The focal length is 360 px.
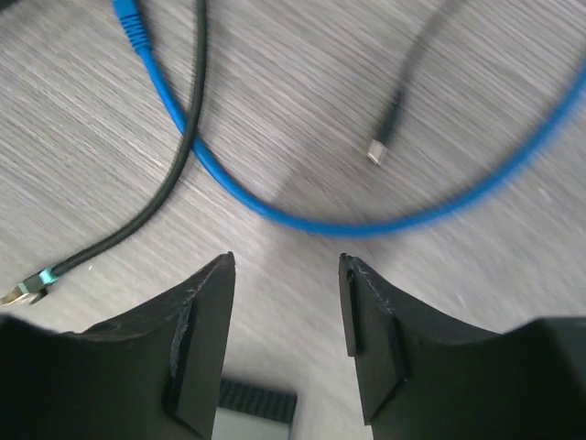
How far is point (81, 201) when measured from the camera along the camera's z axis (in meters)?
0.203

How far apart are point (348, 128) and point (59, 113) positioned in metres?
0.156

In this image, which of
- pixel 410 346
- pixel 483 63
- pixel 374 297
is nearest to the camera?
pixel 410 346

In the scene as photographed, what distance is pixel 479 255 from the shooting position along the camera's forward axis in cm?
17.4

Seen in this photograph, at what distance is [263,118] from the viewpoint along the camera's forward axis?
0.176 meters

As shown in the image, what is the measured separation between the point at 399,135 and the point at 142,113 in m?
0.130

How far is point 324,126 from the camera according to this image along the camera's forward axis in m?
0.172

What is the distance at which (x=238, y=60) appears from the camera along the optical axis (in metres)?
0.171

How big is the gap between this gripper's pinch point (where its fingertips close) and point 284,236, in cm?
4.0

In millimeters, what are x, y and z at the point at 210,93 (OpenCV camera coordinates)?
(-42, -63, 177)

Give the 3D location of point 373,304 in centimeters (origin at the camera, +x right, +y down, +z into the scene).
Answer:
(2.1, 2.2, 9.4)

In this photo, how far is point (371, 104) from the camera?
16.7cm

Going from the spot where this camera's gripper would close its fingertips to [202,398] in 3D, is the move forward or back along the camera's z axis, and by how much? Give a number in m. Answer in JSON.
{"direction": "back", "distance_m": 0.053}

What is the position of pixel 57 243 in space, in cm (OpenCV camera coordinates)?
(-14.2, 1.4, 21.2)

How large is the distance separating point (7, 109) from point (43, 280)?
9.9 cm

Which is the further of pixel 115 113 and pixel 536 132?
pixel 115 113

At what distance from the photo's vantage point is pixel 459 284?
0.179m

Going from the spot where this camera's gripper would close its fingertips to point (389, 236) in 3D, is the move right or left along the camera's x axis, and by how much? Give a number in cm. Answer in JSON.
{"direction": "right", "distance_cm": 5.0}

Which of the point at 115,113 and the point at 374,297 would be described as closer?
the point at 374,297

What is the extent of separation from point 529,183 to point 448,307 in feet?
0.233

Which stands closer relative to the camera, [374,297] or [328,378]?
[374,297]

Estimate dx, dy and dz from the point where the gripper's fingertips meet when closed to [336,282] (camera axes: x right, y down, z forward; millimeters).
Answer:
(25, 15, 40)

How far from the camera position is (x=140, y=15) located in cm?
17.3

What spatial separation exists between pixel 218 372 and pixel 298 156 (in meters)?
0.105

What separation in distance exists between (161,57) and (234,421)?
19.2 centimetres

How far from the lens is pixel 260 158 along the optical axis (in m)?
0.181

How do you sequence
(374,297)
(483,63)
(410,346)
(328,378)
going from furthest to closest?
(328,378)
(483,63)
(374,297)
(410,346)
